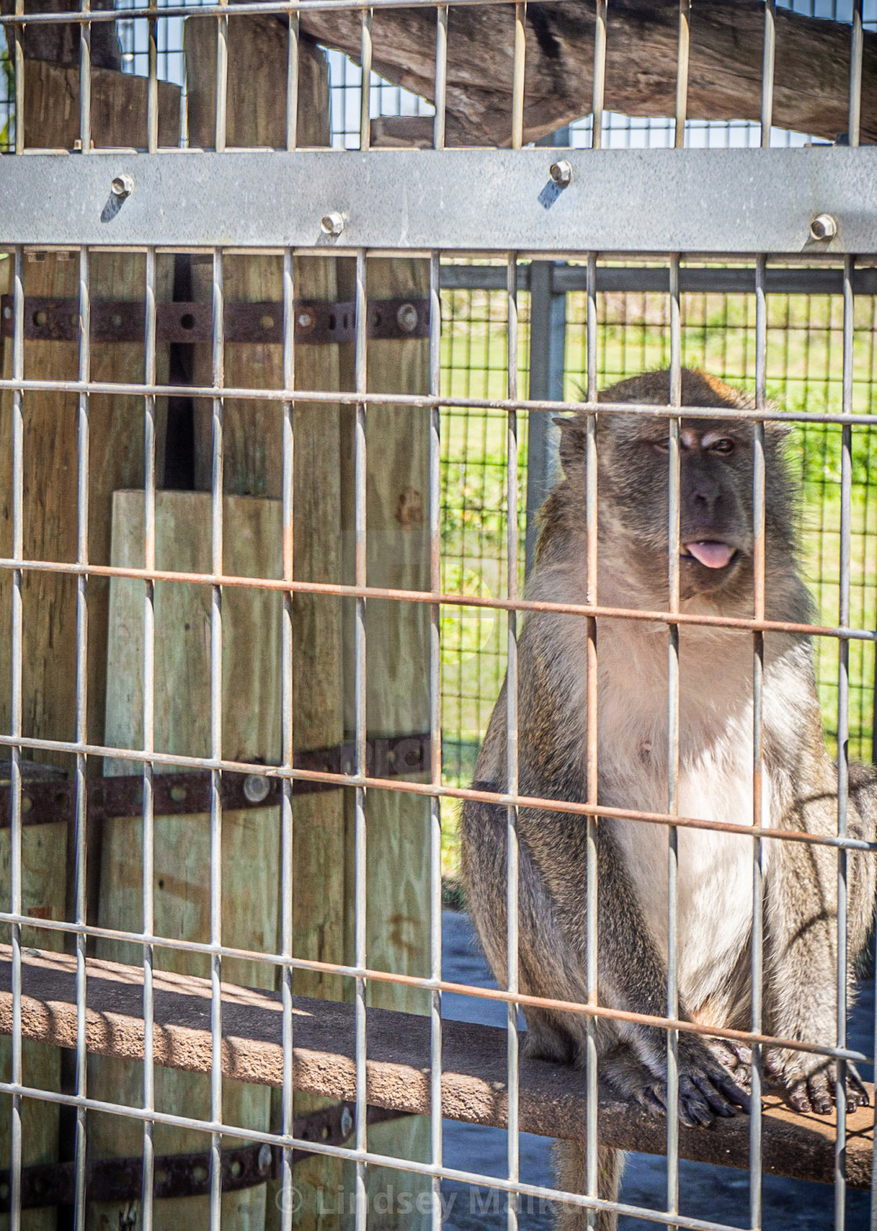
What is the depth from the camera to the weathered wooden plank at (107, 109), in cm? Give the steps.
Opposite edges: (24, 102), (181, 106)
Physical size across the view ≈ 37.9 cm
Size in pixels = √((181 − 24)² + (106 − 102)²) = 157 px
Focal length ≈ 1470 px
Distance = focal length × physical size ÷ size in pixels = 1470 × 37.9 ÷ 157 = 354.9 cm
